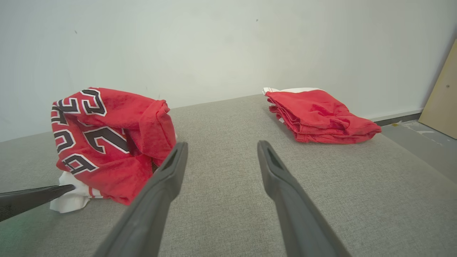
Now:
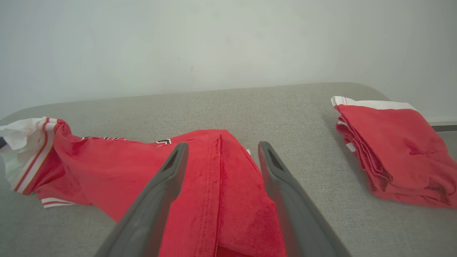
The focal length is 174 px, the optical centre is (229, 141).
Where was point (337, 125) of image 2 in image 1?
[269, 108]
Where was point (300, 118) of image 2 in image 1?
[246, 111]
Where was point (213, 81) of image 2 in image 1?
[179, 105]
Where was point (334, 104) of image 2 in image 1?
[264, 92]
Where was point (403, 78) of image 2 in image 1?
[329, 87]
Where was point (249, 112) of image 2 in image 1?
[206, 112]
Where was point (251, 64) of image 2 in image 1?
[209, 87]
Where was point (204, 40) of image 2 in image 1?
[168, 72]
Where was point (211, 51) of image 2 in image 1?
[175, 80]
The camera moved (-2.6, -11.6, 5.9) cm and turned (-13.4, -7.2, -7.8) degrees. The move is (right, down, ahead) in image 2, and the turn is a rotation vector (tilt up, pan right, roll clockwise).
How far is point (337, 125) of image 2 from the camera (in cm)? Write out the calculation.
In image 1: (269, 108)
Lens distortion: small
With the camera's turn undone = (269, 108) rotated by (13.4, 7.2, 7.8) degrees = (304, 69)
Parallax in y = 69 - 125 = -56 px
Pixels from centre = 69 - 141 = -72 px
Depth = (focal length * move down - pixels from centre * move ahead) / parallax = (174 * (-11.6) - (-72) * 5.9) / (-56) = (-2018.4 - (-424.8)) / (-56) = -1593.6 / (-56) = 28.5 cm
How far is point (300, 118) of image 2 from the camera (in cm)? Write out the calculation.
In image 1: (246, 111)
Lens distortion: small
With the camera's turn undone = (246, 111) rotated by (13.4, 7.2, 7.8) degrees = (278, 70)
Parallax in y = 70 - 118 = -48 px
Pixels from centre = 70 - 141 = -71 px
Depth = (focal length * move down - pixels from centre * move ahead) / parallax = (174 * (-11.6) - (-71) * 5.9) / (-48) = (-2018.4 - (-418.9)) / (-48) = -1599.5 / (-48) = 33.3 cm
